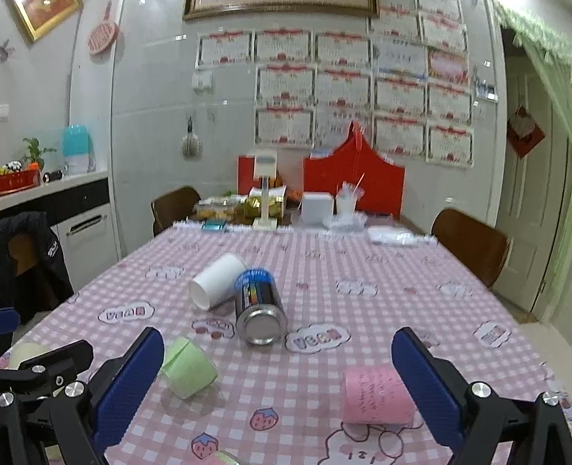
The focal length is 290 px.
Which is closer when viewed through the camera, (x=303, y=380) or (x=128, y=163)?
(x=303, y=380)

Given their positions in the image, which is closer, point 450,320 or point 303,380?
point 303,380

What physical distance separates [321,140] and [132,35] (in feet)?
3.998

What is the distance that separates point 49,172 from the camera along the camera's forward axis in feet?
3.612

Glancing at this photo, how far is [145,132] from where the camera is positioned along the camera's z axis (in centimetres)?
129.7

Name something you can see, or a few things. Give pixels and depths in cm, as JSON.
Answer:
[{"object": "green cup", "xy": [188, 367], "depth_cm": 24.5}, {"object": "pink cup", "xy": [375, 395], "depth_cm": 21.5}, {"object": "white paper cup", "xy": [216, 279], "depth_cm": 42.4}, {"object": "white stand", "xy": [265, 193], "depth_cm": 84.5}]

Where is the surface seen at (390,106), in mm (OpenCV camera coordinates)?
(482, -584, 1170)

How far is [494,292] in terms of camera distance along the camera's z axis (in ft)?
6.289

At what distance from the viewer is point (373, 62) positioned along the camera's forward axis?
111.5 centimetres

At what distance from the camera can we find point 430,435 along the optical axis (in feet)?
0.678

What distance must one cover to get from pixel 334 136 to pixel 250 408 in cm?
119.2

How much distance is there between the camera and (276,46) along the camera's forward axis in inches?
44.58

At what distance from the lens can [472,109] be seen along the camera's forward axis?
1.115 meters

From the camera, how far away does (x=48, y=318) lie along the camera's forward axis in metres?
0.332

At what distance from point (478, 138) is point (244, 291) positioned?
4.624ft

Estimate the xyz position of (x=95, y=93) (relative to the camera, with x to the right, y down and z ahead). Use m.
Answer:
(-1.065, -0.808, 1.214)

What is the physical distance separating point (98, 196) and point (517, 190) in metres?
2.826

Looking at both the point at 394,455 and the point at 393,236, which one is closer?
the point at 394,455
